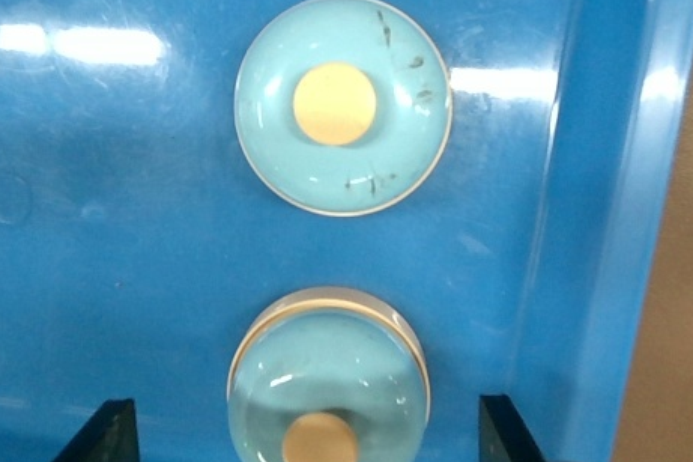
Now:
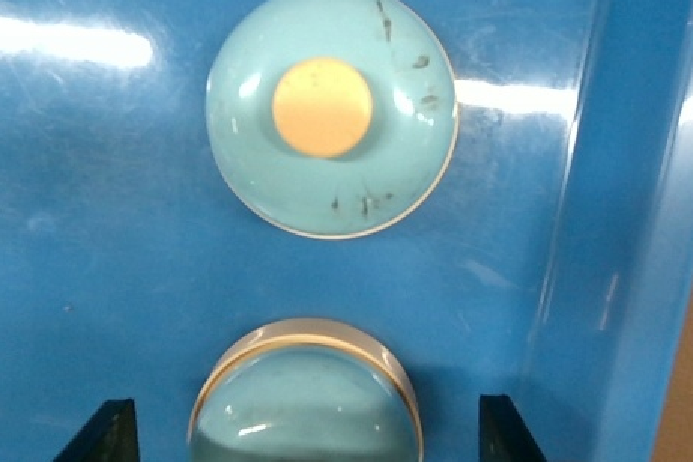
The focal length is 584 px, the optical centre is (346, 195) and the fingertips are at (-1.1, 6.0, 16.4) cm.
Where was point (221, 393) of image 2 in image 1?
[254, 351]
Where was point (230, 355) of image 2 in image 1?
[261, 319]
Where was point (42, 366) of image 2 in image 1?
[98, 336]
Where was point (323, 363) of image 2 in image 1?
[342, 322]
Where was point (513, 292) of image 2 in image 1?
[505, 260]
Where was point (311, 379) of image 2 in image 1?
[331, 336]
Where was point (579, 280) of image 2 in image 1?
[559, 251]
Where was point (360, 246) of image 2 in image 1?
[370, 221]
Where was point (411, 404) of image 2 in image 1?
[418, 356]
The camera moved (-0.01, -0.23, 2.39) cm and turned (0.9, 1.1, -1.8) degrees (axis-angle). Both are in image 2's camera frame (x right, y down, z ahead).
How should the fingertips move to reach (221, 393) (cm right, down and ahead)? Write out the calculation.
Match in image 1: (254, 351)
Lens distortion: small
Corrected for the turn = (254, 351) rotated by (-0.9, -1.1, 1.8) degrees = (237, 358)
Disparity in y = 358 - 393 = -35 px
Pixels from centre = 358 - 195 = 163 px
Depth = (focal length * move down - pixels from centre * move ahead) / disparity = (584 * (-0.23) - 163 * 2.39) / (-35) = (-134.32 - 389.57) / (-35) = -523.89 / (-35) = 15.0 cm
Right of the camera = (x - centre x) * depth / focal length = (221 - 346) * 15.0 / 584 = -3.2 cm
Down from the camera = (y - centre y) * depth / focal length = (393 - 195) * 15.0 / 584 = 5.1 cm
Offset = (right, down, depth) - fingertips = (-3.2, 5.1, 15.0) - (-1.1, 6.0, 16.4) = (-2.1, -0.9, -1.4) cm
Would closing now pinch that exact spot? maybe
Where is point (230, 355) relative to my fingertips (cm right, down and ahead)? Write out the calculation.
Match in image 1: (261, 319)
Lens distortion: small
Corrected for the turn = (261, 319) rotated by (-0.9, -1.1, 1.8) degrees = (245, 326)
Disparity in y = 326 - 355 = -29 px
Pixels from centre = 326 - 195 = 131 px
Depth = (focal length * move down - pixels from centre * move ahead) / disparity = (584 * (-0.23) - 131 * 2.39) / (-29) = (-134.32 - 313.09) / (-29) = -447.41 / (-29) = 15.4 cm
Right of the camera = (x - centre x) * depth / focal length = (230 - 346) * 15.4 / 584 = -3.1 cm
Down from the camera = (y - centre y) * depth / focal length = (355 - 195) * 15.4 / 584 = 4.2 cm
Offset = (right, down, depth) - fingertips = (-3.1, 4.2, 15.4) - (-1.1, 6.0, 16.4) = (-2.0, -1.8, -1.0) cm
Would closing now pinch that exact spot? no
